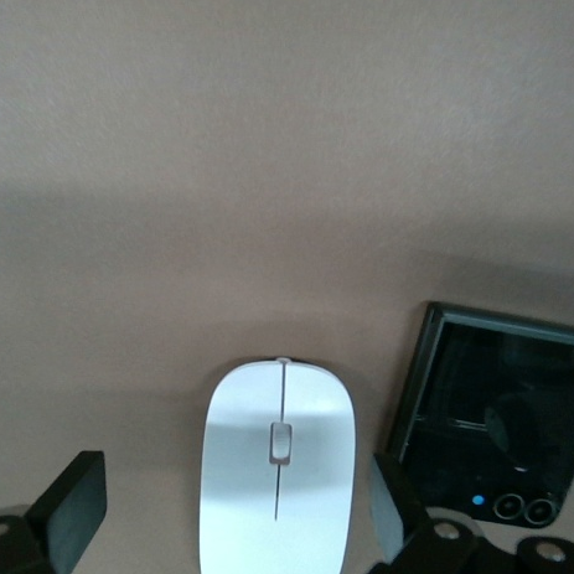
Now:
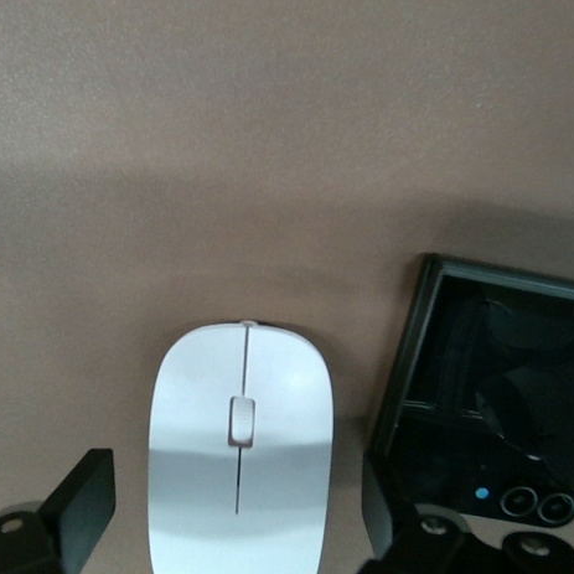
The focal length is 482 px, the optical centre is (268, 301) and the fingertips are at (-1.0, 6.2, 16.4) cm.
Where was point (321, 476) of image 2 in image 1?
[345, 488]
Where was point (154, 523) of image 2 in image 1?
[204, 531]
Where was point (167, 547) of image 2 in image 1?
[215, 550]
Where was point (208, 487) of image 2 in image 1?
[252, 498]
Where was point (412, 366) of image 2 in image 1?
[420, 394]
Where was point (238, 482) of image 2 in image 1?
[277, 494]
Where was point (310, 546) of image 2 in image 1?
[335, 548]
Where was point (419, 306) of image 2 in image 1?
[425, 346]
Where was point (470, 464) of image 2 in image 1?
[468, 475]
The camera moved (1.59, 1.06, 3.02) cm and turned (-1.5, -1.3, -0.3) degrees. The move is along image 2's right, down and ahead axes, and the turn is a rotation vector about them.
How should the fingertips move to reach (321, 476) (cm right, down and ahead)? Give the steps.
Same point in image 1: (345, 488)
Lens distortion: small
Without the rotation = (345, 488) rotated by (1.5, 1.3, 0.3) degrees = (355, 475)
Shift in x = 355 - 321 = 34 px
Pixels from centre = 355 - 268 = 87 px
Depth = (focal length * move right - pixels from centre * move ahead) / shift = (482 * 1.59 - 87 * 3.02) / 34 = (766.38 - 262.74) / 34 = 503.64 / 34 = 14.8 cm
Right of the camera = (x - centre x) * depth / focal length = (321 - 268) * 14.8 / 482 = 1.6 cm
Down from the camera = (y - centre y) * depth / focal length = (476 - 301) * 14.8 / 482 = 5.4 cm
Offset = (right, down, depth) - fingertips = (1.6, 5.4, 14.8) - (-1.0, 6.2, 16.4) = (2.6, -0.8, -1.6) cm
If I closed now, would that point be between the fingertips? maybe
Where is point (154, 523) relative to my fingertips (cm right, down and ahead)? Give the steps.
Same point in image 1: (204, 531)
Lens distortion: small
Without the rotation = (204, 531) rotated by (1.5, 1.3, 0.3) degrees = (215, 515)
Shift in x = 215 - 154 = 61 px
Pixels from centre = 215 - 268 = -53 px
Depth = (focal length * move right - pixels from centre * move ahead) / shift = (482 * 1.59 - (-53) * 3.02) / 61 = (766.38 - (-160.06)) / 61 = 926.44 / 61 = 15.2 cm
Right of the camera = (x - centre x) * depth / focal length = (154 - 268) * 15.2 / 482 = -3.6 cm
Down from the camera = (y - centre y) * depth / focal length = (523 - 301) * 15.2 / 482 = 7.0 cm
Offset = (right, down, depth) - fingertips = (-3.6, 7.0, 15.2) - (-1.0, 6.2, 16.4) = (-2.6, 0.8, -1.2) cm
If I closed now, would that point be between the fingertips? maybe
